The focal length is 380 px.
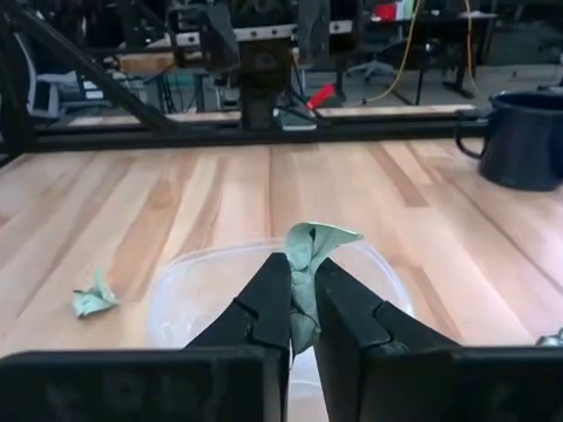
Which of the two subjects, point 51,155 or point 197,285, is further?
point 51,155

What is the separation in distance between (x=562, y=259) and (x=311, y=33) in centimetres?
28.7

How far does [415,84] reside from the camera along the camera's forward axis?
11.704 feet

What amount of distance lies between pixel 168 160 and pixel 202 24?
0.22 m

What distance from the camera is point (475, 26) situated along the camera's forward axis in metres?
3.43

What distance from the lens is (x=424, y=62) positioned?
11.032 feet

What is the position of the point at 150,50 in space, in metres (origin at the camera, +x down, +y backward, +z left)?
(-0.640, -1.502, 0.524)

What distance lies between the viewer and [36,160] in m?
0.53

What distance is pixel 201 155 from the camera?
1.744ft

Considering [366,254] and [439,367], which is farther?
[366,254]

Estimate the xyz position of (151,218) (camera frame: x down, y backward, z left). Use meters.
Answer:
(0.008, -0.386, 0.133)

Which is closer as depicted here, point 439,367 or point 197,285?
point 439,367

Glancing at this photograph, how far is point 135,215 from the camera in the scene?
0.39 m

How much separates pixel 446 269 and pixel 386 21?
3.33 meters

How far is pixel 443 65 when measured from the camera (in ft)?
11.12

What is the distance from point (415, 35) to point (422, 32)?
0.06 m

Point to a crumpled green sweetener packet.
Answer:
(310,269)

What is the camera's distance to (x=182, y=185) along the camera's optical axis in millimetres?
451
